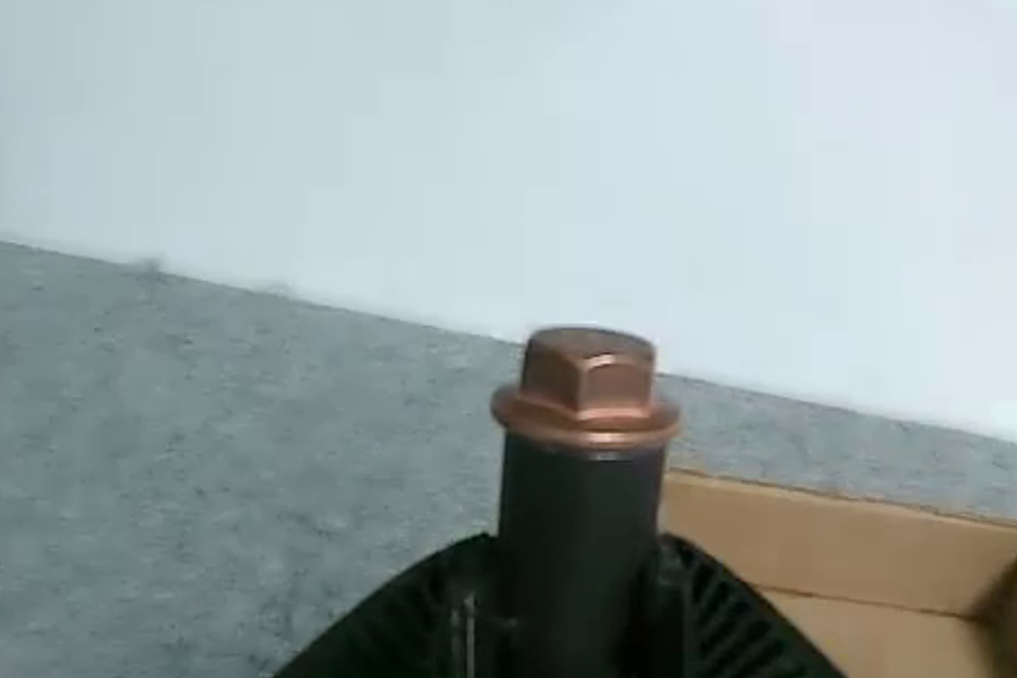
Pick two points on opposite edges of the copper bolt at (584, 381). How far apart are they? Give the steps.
Physical size: about 1.4 cm
Endpoints: (584, 328), (584, 447)
Size in the image = 447 - 328 = 119 px
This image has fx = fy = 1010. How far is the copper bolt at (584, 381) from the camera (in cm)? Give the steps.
Distance = focal length * physical size / size in the image = 1010 * 1.4 / 119 = 11.9 cm
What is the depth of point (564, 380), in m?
0.113
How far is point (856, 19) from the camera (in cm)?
40.4
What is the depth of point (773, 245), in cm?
44.7
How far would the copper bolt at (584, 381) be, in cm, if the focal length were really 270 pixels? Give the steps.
Distance = focal length * physical size / size in the image = 270 * 1.4 / 119 = 3.2 cm
